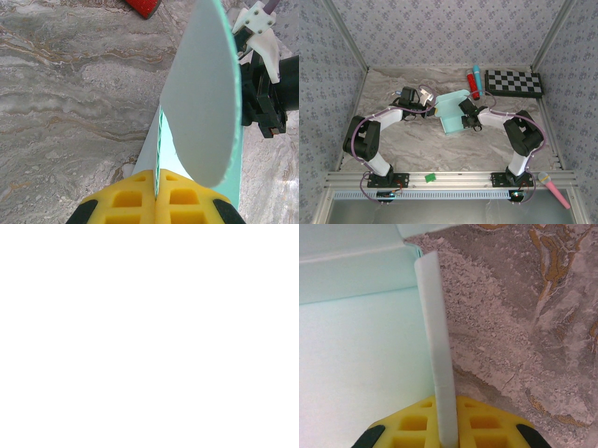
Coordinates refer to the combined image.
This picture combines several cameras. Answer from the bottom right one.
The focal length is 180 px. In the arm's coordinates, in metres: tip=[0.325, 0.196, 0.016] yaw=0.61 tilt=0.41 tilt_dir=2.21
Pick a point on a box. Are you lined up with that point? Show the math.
Box: pixel (355, 340)
Where the gripper would land: (451, 405)
Gap right in the image ≈ -0.048 m
Gap up in the image ≈ 0.034 m
Image right, in the arm's axes = (cos(yaw), sin(yaw)) = (cos(0.61), sin(0.61)) = (0.820, 0.573)
Image up, in the arm's axes = (-sin(yaw), cos(yaw)) = (-0.573, 0.820)
Move = gap right × image right + gap up × image up = -0.048 × (0.820, 0.573) + 0.034 × (-0.573, 0.820) = (-0.059, 0.000) m
New position = tip + move = (0.325, 0.196) + (-0.059, 0.000) = (0.266, 0.196) m
Length of the move = √((-0.059)² + 0.000²) = 0.059 m
Lined up (within 0.02 m)? 0.059 ≥ 0.02, so no
